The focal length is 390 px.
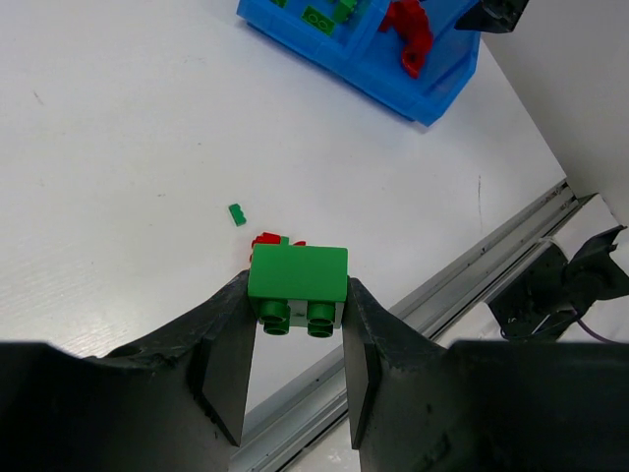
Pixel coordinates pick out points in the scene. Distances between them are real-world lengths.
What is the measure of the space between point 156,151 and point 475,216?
45.3 cm

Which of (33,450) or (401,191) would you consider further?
(401,191)

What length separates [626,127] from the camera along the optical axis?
2.116ft

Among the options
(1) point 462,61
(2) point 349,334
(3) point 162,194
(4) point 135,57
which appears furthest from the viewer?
(1) point 462,61

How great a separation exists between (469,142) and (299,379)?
0.46m

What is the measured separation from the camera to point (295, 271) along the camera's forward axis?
0.13 meters

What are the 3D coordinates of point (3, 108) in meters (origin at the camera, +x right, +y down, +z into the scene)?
(-0.299, -0.126, 0.368)

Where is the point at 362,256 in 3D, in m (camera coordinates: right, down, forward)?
(0.060, 0.021, 0.484)

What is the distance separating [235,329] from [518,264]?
592 mm

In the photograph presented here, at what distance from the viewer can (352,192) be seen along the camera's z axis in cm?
50.5

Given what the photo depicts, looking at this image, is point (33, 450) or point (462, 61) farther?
point (462, 61)

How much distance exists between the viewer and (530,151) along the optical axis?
68.8 centimetres

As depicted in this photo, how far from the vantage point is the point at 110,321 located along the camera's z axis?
0.35m

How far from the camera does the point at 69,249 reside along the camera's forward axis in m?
0.36

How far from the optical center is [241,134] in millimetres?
463

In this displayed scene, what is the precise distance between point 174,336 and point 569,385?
0.245 feet

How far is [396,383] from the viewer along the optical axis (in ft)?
0.17

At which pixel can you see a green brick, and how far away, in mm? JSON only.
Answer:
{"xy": [297, 274], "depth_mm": 126}
